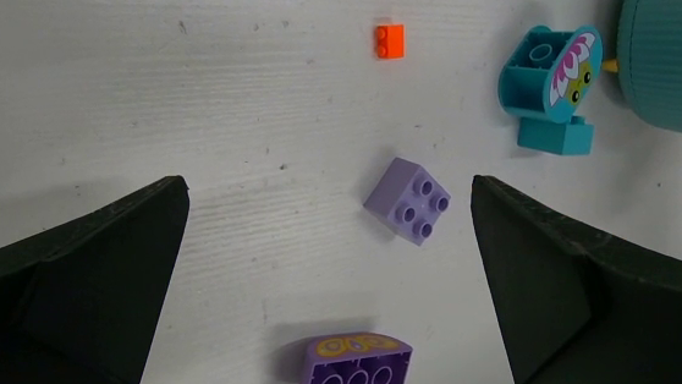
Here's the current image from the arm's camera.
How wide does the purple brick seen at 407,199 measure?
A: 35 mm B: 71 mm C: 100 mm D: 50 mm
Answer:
A
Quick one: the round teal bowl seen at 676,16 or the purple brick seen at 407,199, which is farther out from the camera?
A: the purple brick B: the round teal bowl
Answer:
B
